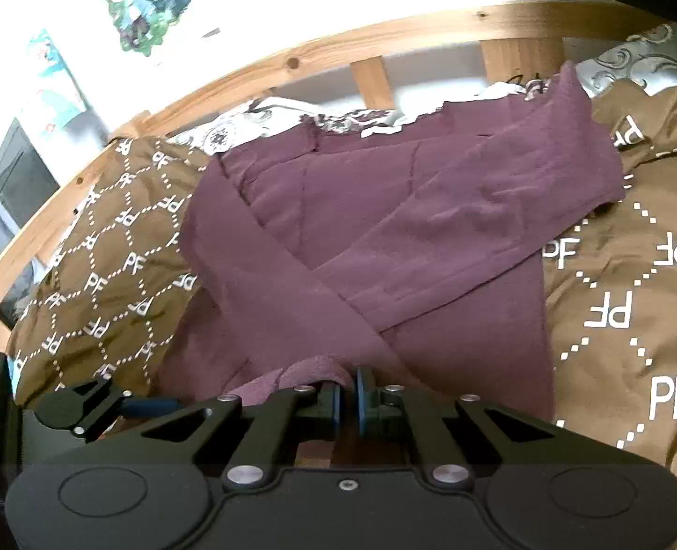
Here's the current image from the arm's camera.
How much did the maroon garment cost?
Can't tell from the photo
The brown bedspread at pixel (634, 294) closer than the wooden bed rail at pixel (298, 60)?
Yes.
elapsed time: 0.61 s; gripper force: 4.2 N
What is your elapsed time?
0.61 s
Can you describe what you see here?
Your black gripper is holding part of a maroon long-sleeved garment that lies with its sleeves crossed on a brown patterned cover, with a curved wooden rail behind it.
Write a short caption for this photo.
Gripper folding a maroon garment
